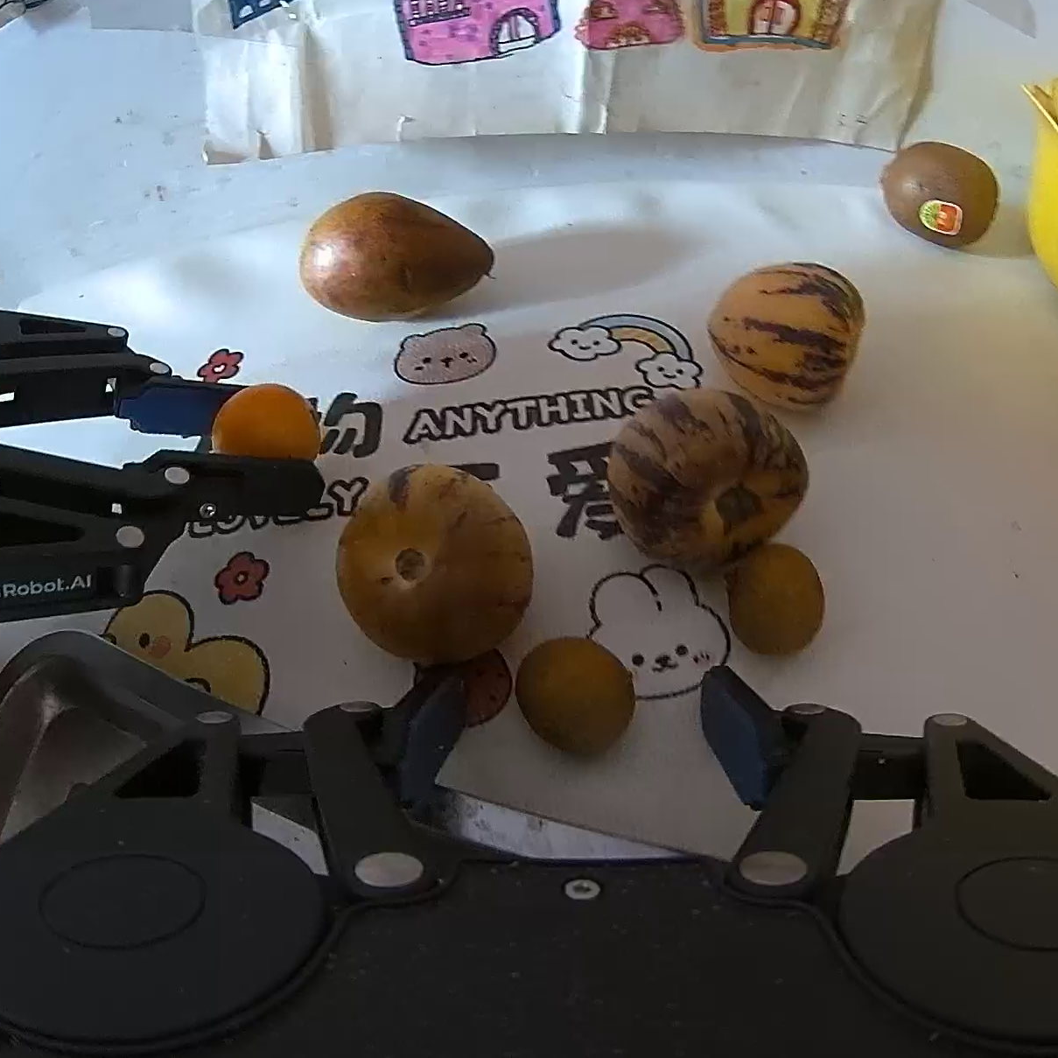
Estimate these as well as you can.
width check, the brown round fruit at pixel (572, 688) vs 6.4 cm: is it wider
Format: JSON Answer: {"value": false}
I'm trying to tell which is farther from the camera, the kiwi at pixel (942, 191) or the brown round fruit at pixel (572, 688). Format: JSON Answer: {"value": "kiwi"}
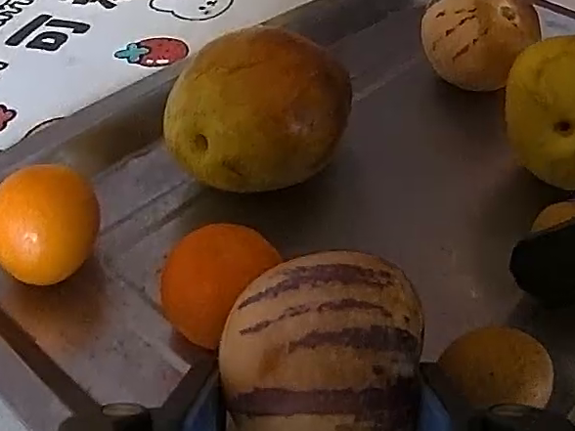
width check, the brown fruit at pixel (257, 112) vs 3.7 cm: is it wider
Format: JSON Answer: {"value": true}
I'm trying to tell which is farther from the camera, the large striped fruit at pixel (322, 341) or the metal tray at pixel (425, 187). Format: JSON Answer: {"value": "metal tray"}
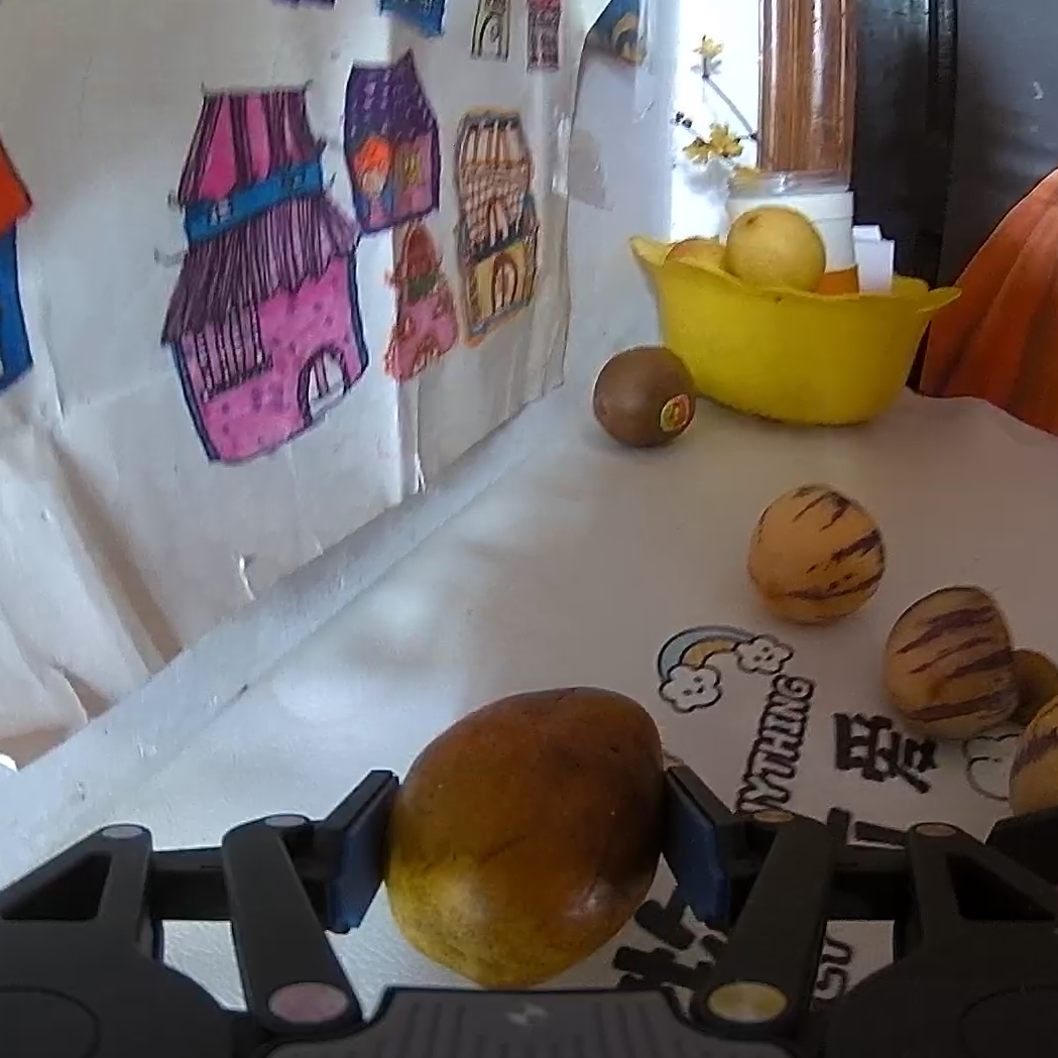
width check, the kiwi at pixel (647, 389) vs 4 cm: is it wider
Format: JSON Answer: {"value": true}
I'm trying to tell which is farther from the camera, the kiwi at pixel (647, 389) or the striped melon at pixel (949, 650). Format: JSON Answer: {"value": "kiwi"}
